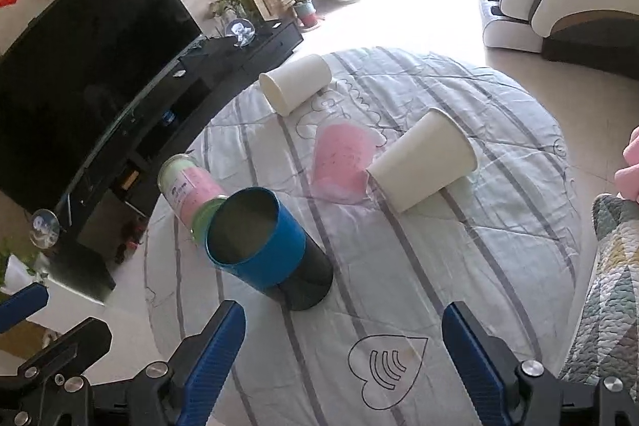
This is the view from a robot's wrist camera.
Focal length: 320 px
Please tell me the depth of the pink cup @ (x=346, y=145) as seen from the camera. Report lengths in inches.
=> Measured from the camera, the pink cup @ (x=346, y=145) is 11.7 inches away.
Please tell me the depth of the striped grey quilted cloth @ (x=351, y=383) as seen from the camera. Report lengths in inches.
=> Measured from the camera, the striped grey quilted cloth @ (x=351, y=383) is 9.3 inches away.
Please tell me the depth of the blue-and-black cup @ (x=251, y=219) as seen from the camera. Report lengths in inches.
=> Measured from the camera, the blue-and-black cup @ (x=251, y=219) is 9.0 inches away.
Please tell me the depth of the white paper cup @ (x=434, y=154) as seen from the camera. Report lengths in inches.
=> Measured from the camera, the white paper cup @ (x=434, y=154) is 10.3 inches away.
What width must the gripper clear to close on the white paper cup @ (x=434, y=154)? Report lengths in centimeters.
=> The width of the white paper cup @ (x=434, y=154) is 5.9 centimeters.
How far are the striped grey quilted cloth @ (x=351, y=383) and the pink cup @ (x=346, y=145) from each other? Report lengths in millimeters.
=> Measured point to point, the striped grey quilted cloth @ (x=351, y=383) and the pink cup @ (x=346, y=145) are 215 millimeters apart.
